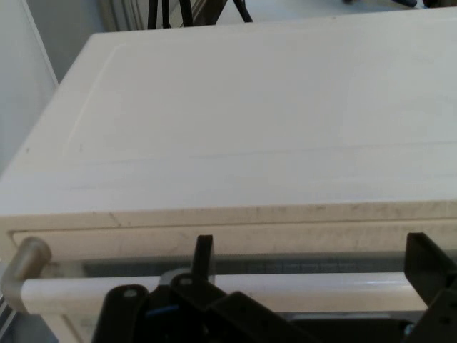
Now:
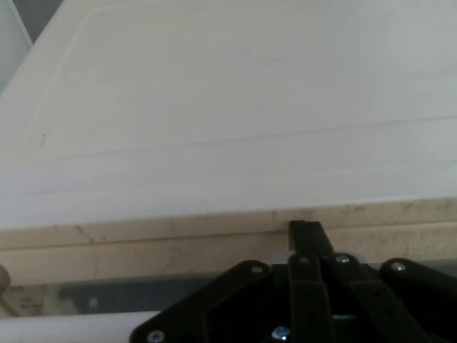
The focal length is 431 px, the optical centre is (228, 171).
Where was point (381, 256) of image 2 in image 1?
[337, 247]
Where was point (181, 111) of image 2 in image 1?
[190, 130]
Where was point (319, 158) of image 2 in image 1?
[294, 170]
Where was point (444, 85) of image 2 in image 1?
[394, 120]
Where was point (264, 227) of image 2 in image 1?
[250, 220]
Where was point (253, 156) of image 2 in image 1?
[244, 167]
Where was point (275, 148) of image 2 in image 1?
[261, 162]
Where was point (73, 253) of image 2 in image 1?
[104, 235]
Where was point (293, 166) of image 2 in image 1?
[274, 176]
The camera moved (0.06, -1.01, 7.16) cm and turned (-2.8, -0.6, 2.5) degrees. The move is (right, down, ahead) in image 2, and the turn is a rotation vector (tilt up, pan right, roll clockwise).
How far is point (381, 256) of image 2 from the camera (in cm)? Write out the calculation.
Match in image 1: (337, 247)
Lens distortion: small
Corrected for the turn = (337, 247) rotated by (2.8, 0.6, -2.5) degrees = (344, 221)
Parallax in x = 344 - 381 = -37 px
Pixels from centre = 344 - 228 = 116 px
Depth = (focal length × move right - pixels from centre × move ahead) / parallax = (431 × 0.06 - 116 × 7.16) / (-37) = (25.86 - 830.56) / (-37) = -804.7 / (-37) = 21.7 cm
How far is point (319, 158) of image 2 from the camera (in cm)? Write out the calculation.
Match in image 1: (294, 170)
Lens distortion: small
Corrected for the turn = (294, 170) rotated by (2.8, 0.6, -2.5) degrees = (298, 146)
Parallax in x = 298 - 319 = -21 px
Pixels from centre = 298 - 228 = 70 px
Depth = (focal length × move right - pixels from centre × move ahead) / parallax = (431 × 0.06 - 70 × 7.16) / (-21) = (25.86 - 501.2) / (-21) = -475.34 / (-21) = 22.6 cm
